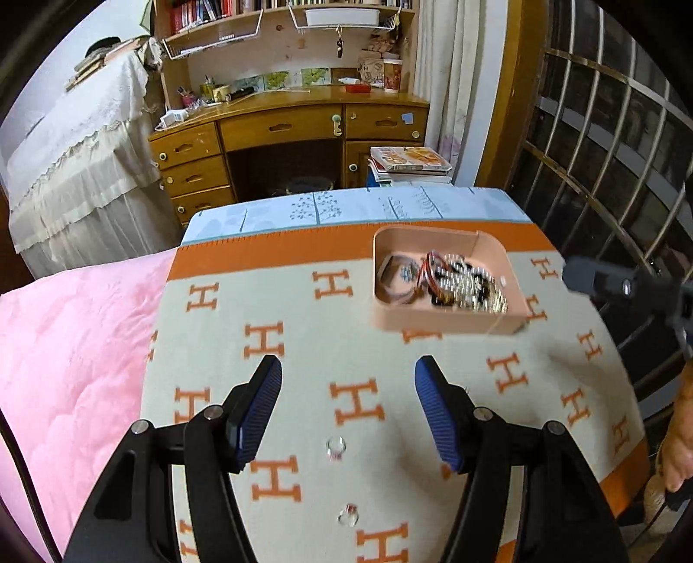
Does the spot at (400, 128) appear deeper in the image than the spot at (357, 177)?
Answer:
Nope
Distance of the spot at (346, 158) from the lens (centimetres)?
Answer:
Approximately 101.0 cm.
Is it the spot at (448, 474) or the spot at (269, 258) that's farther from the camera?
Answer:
The spot at (269, 258) is more distant.
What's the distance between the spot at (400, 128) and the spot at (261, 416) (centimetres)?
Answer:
About 112.6 cm, straight-line.
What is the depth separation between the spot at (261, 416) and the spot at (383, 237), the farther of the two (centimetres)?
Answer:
24.7 cm behind.
